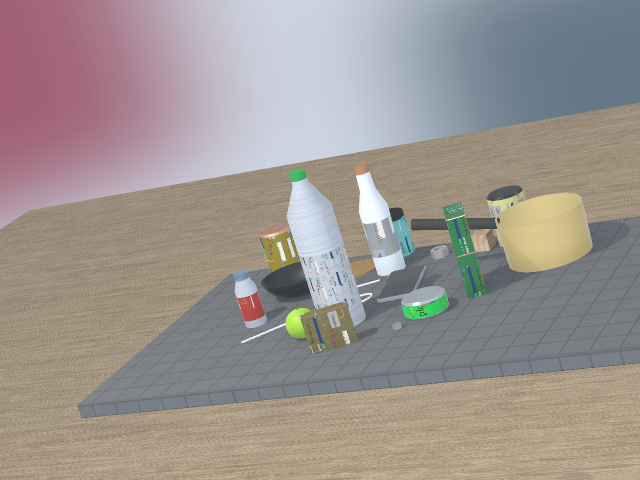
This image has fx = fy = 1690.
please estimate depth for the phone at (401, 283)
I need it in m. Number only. 3.33
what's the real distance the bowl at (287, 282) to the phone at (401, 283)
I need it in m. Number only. 0.31
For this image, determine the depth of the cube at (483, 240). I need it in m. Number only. 3.38
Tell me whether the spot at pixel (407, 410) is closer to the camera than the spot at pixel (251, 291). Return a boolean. false
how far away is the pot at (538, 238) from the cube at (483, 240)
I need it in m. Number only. 0.24
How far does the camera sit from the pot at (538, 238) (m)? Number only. 3.15
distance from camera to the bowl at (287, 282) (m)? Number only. 3.53
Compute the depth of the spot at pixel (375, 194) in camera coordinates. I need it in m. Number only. 3.39
